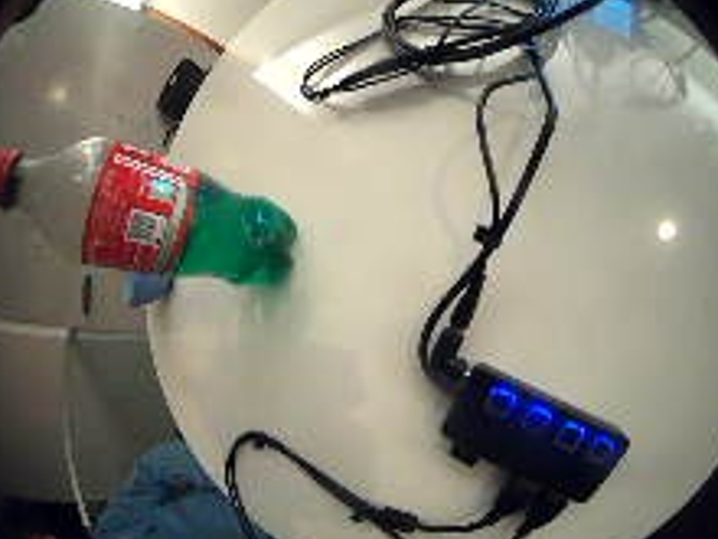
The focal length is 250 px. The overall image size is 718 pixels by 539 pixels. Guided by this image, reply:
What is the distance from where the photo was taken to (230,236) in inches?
5.76

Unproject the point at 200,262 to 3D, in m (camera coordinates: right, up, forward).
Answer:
(-0.099, 0.005, 0.138)

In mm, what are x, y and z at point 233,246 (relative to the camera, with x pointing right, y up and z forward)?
(-83, 16, 151)

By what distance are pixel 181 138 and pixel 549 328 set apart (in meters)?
0.839

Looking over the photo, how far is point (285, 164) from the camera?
9.39 inches

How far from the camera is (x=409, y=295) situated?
0.148m

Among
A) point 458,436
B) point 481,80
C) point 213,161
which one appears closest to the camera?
point 458,436

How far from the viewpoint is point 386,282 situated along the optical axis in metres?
0.158

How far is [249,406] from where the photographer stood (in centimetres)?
21.5

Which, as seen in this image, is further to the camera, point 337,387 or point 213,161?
point 213,161

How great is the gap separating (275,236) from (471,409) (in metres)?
0.166

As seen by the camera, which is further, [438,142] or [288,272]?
[288,272]

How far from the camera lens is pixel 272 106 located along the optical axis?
28.1 cm

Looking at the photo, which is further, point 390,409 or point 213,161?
point 213,161

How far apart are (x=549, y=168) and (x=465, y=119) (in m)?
0.065

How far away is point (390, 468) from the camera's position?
0.437 ft

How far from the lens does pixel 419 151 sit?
160mm

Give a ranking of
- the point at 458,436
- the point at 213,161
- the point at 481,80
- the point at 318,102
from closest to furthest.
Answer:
the point at 458,436
the point at 481,80
the point at 318,102
the point at 213,161

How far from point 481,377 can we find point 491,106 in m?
0.167

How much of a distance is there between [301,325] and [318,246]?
0.212 feet

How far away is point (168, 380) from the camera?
36.5 centimetres

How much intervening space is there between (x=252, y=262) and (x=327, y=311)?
66 millimetres

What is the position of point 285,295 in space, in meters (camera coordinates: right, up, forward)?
(-0.063, -0.022, 0.207)
